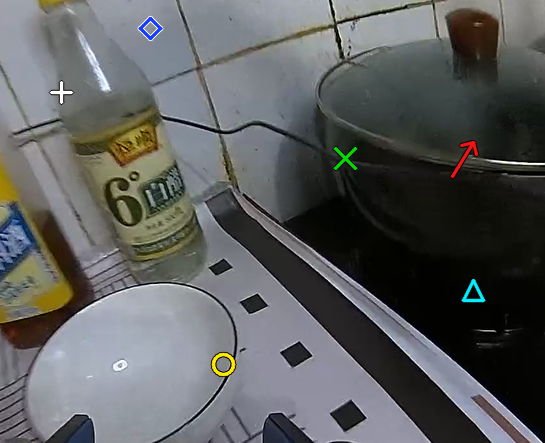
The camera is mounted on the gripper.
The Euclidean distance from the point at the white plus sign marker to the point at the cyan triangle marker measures 31 centimeters.
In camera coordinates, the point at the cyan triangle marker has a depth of 31 centimeters.
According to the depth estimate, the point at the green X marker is 34 centimeters from the camera.
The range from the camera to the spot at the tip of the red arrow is 26 centimeters.
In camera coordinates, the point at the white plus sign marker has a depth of 29 centimeters.
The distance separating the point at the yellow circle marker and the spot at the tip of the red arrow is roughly 19 centimeters.
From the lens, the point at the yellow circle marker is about 24 centimeters away.
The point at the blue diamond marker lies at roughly 36 centimeters from the camera.
